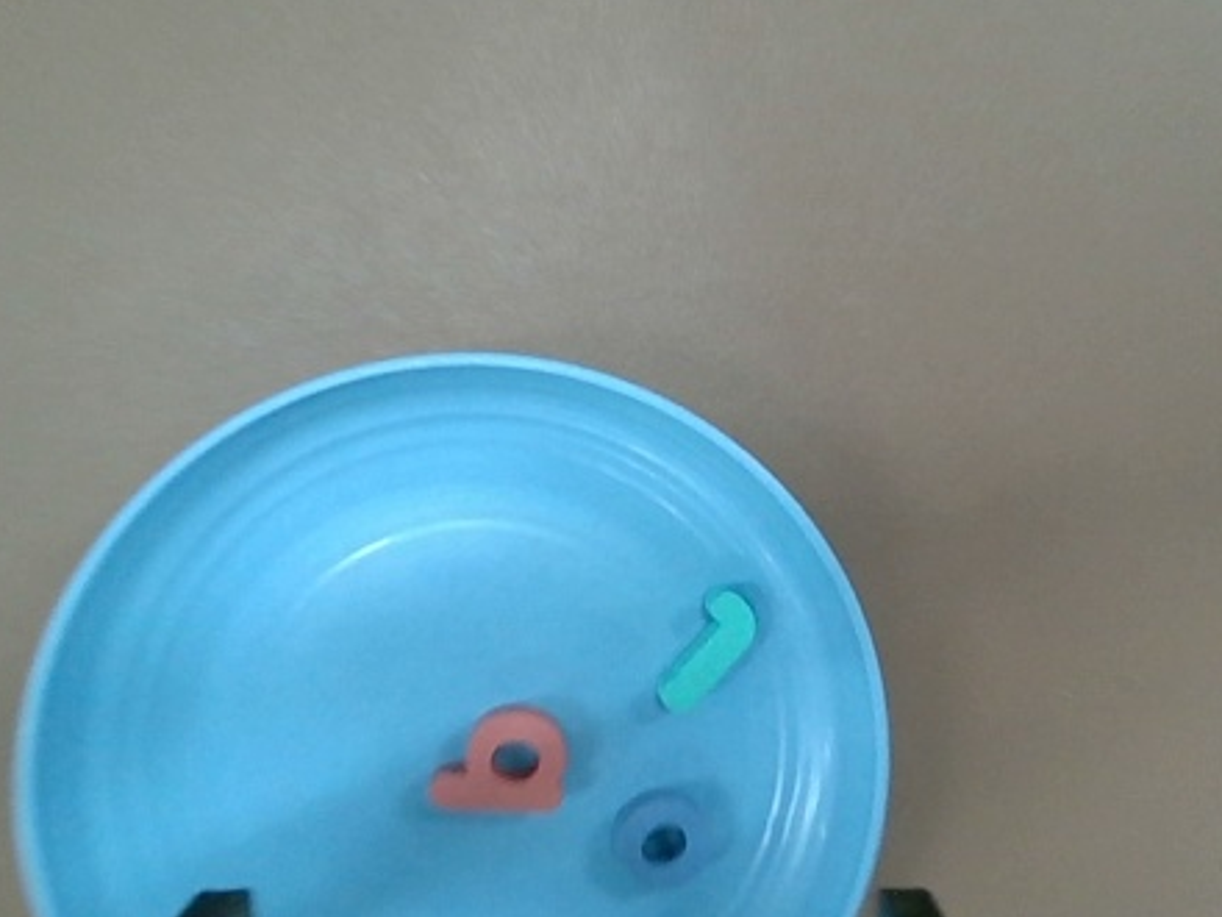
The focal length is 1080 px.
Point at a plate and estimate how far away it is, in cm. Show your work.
Position in the image: (295, 632)
Edge pixels: (15, 757), (890, 757)
Apparent size = 890 - 15 = 875 px
True size ≈ 19.7 cm
Distance = focal length * true size / apparent size = 1080 * 19.7 / 875 = 24.3 cm
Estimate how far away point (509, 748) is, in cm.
26.7
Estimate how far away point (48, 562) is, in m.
0.252
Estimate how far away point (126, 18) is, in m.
0.247
